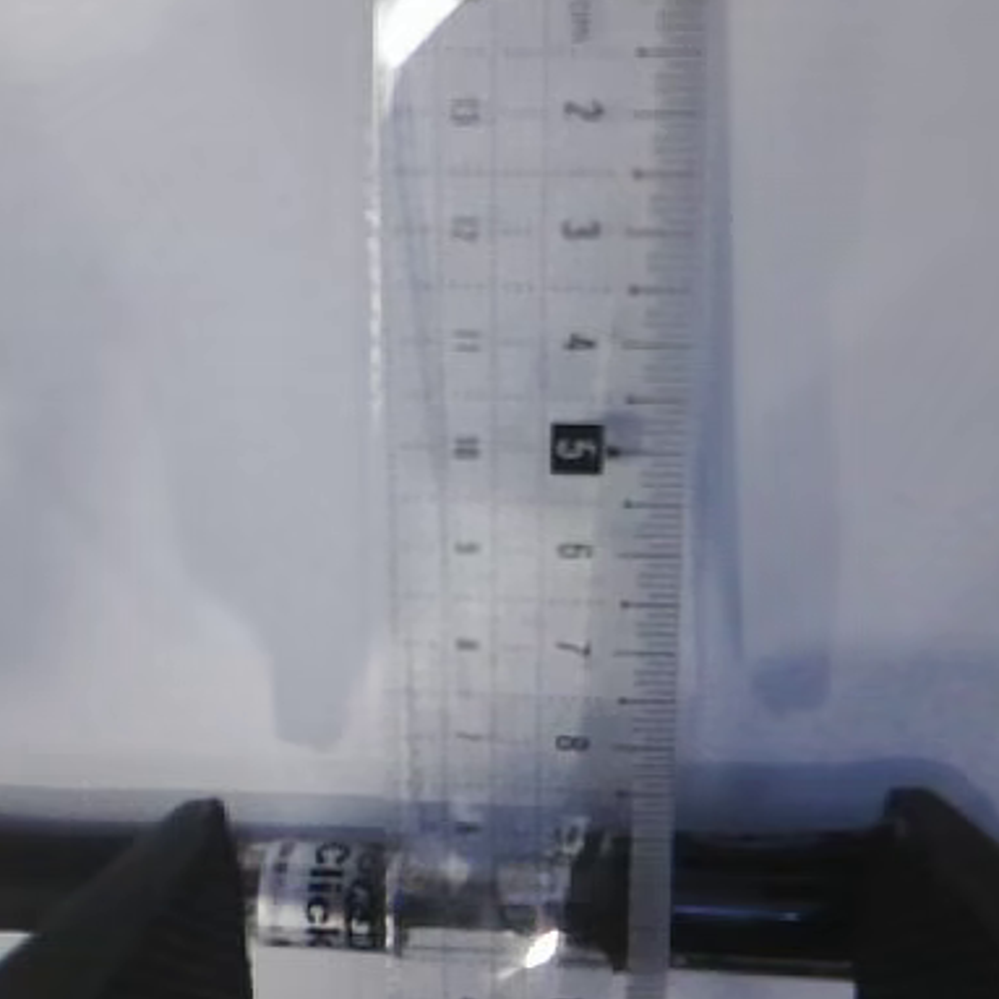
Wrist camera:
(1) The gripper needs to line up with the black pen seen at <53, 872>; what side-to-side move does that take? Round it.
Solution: For the black pen seen at <53, 872>: 5 centimeters to the left.
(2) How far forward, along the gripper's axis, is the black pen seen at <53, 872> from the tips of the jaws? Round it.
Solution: About 2 centimeters, forward only.
